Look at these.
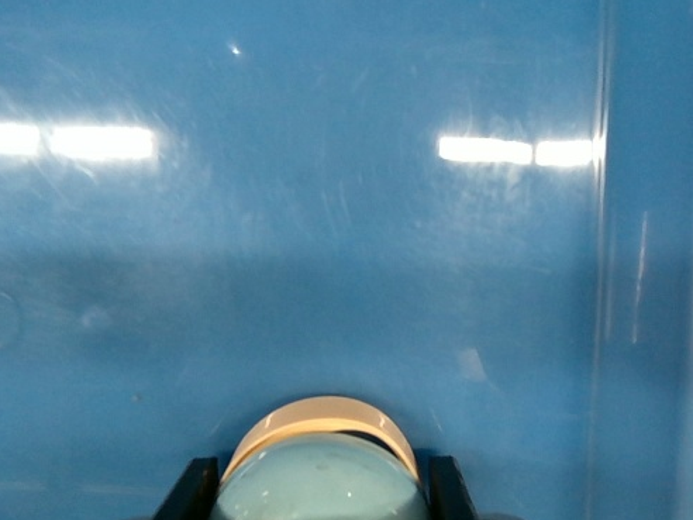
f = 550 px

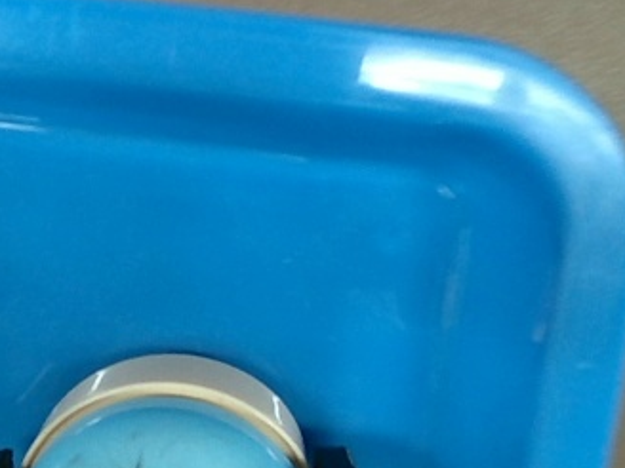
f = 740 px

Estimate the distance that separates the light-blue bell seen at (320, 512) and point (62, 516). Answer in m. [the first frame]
A string stretched from the light-blue bell seen at (320, 512) to point (62, 516) would measure 0.090 meters.
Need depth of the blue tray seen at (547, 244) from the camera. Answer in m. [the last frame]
The z-distance from the camera to the blue tray seen at (547, 244) is 0.135 meters.
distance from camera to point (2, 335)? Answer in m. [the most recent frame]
Measured from the camera, point (2, 335) is 0.152 meters away.
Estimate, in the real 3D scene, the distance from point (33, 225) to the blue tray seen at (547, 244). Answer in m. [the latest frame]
Point (33, 225) and the blue tray seen at (547, 244) are 0.100 meters apart.
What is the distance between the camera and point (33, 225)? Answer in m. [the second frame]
Point (33, 225) is at a depth of 0.149 meters.
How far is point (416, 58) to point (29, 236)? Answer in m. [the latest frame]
The distance separating point (416, 58) and point (29, 236) is roughly 0.086 meters.
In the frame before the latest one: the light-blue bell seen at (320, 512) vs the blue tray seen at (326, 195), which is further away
Checking the light-blue bell seen at (320, 512) against the blue tray seen at (326, 195), the farther from the camera turns out to be the blue tray.
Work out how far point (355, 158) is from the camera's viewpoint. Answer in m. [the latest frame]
The distance from the camera to point (355, 158) is 0.150 meters.
